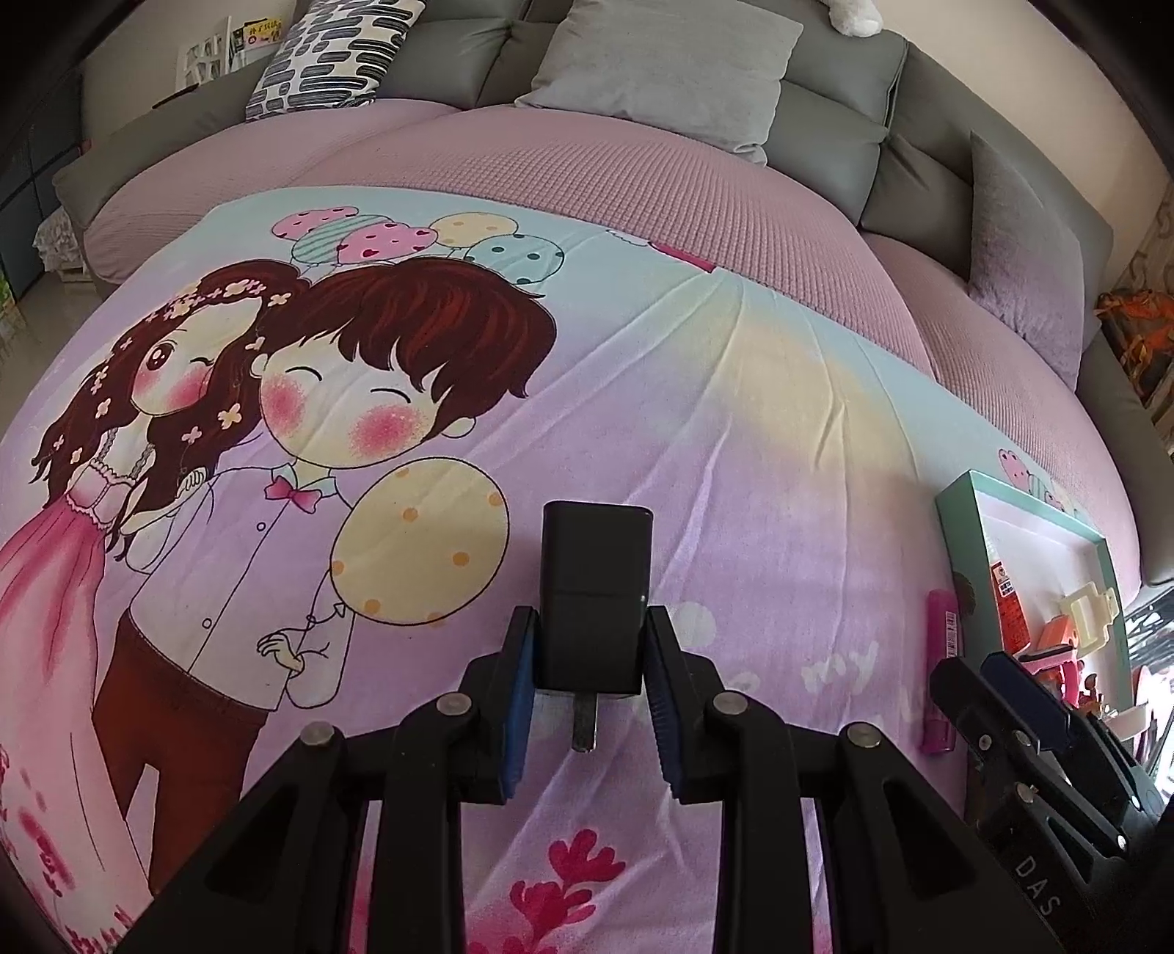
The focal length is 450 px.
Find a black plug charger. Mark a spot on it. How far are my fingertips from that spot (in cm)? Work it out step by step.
Where the fingertips would meet: pixel (584, 623), depth ≈ 13.1 cm
Black plug charger: pixel (596, 548), depth ≈ 11.8 cm
Ahead = object depth − fingertip depth = 11.8 − 13.1 = -1.3 cm
Right of the fingertips ≈ 0.3 cm
Down from the fingertips ≈ -2.4 cm
Straight-line distance = √(ahead² + right² + down²) = √((-1.3)² + 0.3² + (-2.4)²) = 2.7 cm
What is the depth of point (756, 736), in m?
0.068
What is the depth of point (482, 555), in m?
0.150
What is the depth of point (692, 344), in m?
0.221
